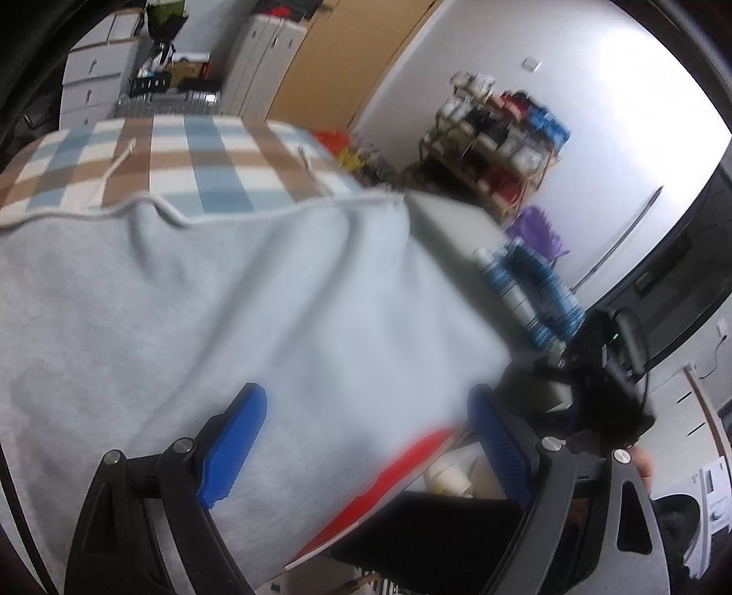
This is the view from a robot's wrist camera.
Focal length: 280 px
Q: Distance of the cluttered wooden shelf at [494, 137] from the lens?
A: 111.4 cm.
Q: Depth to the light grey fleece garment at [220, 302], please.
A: 19.6 cm.
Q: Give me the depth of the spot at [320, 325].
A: 23.3 cm.
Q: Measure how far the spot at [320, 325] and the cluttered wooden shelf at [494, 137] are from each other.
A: 143.0 cm.
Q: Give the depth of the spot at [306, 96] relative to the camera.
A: 161.5 cm.
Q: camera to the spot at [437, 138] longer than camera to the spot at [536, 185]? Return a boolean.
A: True
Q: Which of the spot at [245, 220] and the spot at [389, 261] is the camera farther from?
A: The spot at [389, 261].
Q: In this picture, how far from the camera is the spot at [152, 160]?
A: 29.2 cm.
